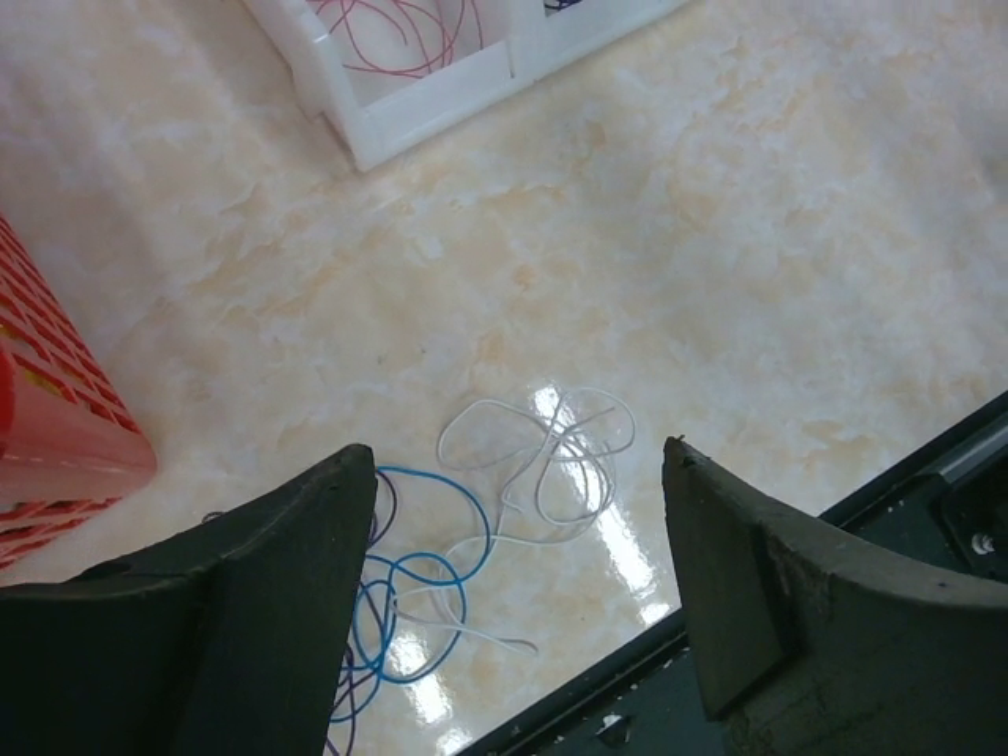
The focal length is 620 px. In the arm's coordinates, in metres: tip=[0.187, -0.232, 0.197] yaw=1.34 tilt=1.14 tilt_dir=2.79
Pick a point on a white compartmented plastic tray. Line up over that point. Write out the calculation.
White compartmented plastic tray: pixel (520, 40)
Where the gripper would land: (431, 499)
Offset right in the image ≈ 0.034 m
Offset up in the image ≈ 0.246 m
Image right, in the arm's axes = (cos(yaw), sin(yaw)) = (cos(1.34), sin(1.34)) = (0.229, 0.973)
Image up, in the arm's axes = (-sin(yaw), cos(yaw)) = (-0.973, 0.229)
Move = offset right * image right + offset up * image up = 0.034 * (0.229, 0.973) + 0.246 * (-0.973, 0.229) = (-0.232, 0.089) m
Goal = tip + move = (0.187, -0.232) + (-0.232, 0.089) = (-0.045, -0.143) m
Distance to move = sqrt((-0.232)^2 + 0.089^2) = 0.248 m
Lined up to begin with (within 0.02 m)? 0.248 >= 0.02, so no
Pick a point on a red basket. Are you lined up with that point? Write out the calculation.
Red basket: pixel (74, 452)
Where the gripper would land: (431, 499)
Offset right in the image ≈ -0.116 m
Offset up in the image ≈ 0.004 m
Image right, in the arm's axes = (cos(yaw), sin(yaw)) = (cos(1.34), sin(1.34)) = (0.229, 0.973)
Image up, in the arm's axes = (-sin(yaw), cos(yaw)) = (-0.973, 0.229)
Move = offset right * image right + offset up * image up = -0.116 * (0.229, 0.973) + 0.004 * (-0.973, 0.229) = (-0.030, -0.112) m
Goal = tip + move = (0.187, -0.232) + (-0.030, -0.112) = (0.157, -0.344) m
Distance to move = sqrt((-0.030)^2 + (-0.112)^2) = 0.116 m
Lined up (within 0.02 m)? 0.116 >= 0.02, so no
